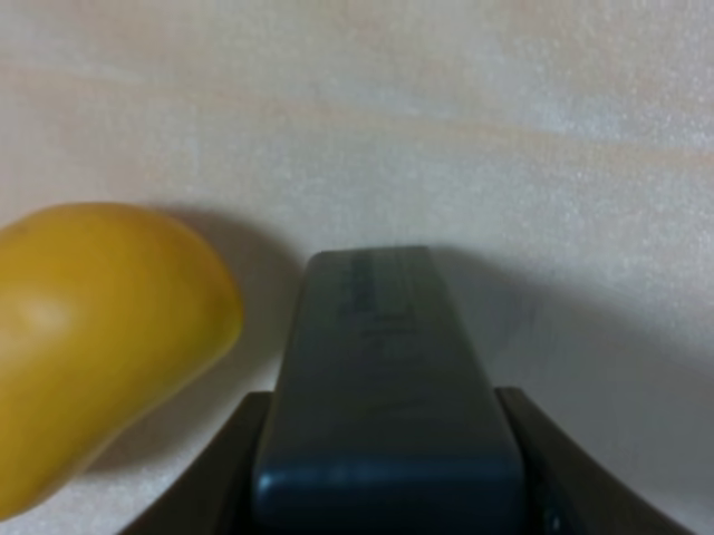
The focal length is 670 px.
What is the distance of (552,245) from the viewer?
7.11 inches

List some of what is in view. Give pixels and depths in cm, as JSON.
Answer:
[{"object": "mango", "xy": [94, 336], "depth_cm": 15.2}]

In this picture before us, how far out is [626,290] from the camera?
18.1 centimetres

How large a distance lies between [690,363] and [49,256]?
16.6cm

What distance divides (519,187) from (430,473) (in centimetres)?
10.8

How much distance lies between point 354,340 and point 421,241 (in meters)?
0.070

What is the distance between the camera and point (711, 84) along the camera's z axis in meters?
0.165

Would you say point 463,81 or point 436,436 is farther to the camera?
point 463,81

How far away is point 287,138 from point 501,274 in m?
0.069

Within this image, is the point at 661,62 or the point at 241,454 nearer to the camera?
the point at 241,454

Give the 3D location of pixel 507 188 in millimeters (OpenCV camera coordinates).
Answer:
(40, -22, 178)

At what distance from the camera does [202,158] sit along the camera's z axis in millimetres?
186

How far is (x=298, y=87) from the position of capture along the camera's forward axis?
0.177 metres

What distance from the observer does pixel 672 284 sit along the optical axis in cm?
18.0

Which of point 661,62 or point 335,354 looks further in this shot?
point 661,62

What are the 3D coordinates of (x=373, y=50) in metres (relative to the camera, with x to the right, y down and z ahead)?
(0.005, -0.057, 0.172)

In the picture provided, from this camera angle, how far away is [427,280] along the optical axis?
0.152 metres

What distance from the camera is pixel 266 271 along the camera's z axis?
19.2 cm
